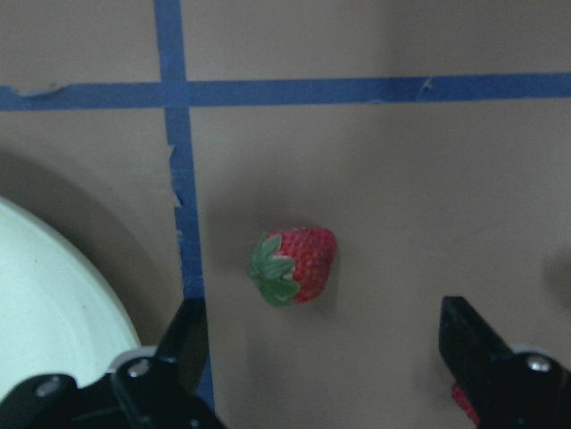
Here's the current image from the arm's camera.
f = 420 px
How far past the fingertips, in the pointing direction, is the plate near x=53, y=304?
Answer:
roughly 0.023 meters
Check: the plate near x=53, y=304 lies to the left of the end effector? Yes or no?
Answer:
yes
